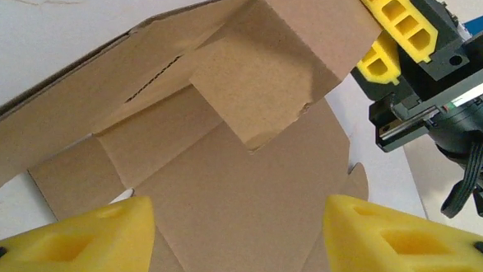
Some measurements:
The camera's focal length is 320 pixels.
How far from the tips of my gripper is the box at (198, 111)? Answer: Approximately 20.7 cm
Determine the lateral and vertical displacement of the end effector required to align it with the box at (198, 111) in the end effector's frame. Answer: Left 3.5 cm / down 7.4 cm
